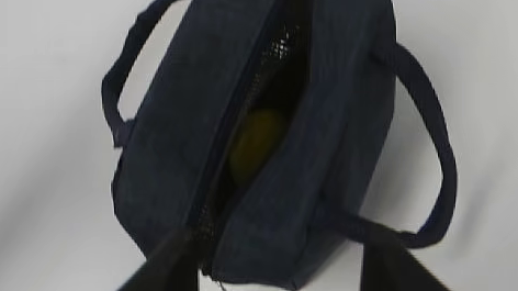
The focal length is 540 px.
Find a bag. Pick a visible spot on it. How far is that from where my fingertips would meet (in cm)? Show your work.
Where the fingertips would meet: pixel (275, 263), depth ≈ 12.1 cm
Bag: pixel (313, 32), depth ≈ 31.5 cm
Ahead = object depth − fingertip depth = 31.5 − 12.1 = 19.4 cm
Right of the fingertips ≈ 2.1 cm
Down from the fingertips ≈ -9.4 cm
Total distance = √(ahead² + right² + down²) = √(19.4² + 2.1² + (-9.4)²) = 21.7 cm
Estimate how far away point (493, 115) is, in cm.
47.7
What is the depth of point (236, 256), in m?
0.31
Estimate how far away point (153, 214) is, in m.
0.31
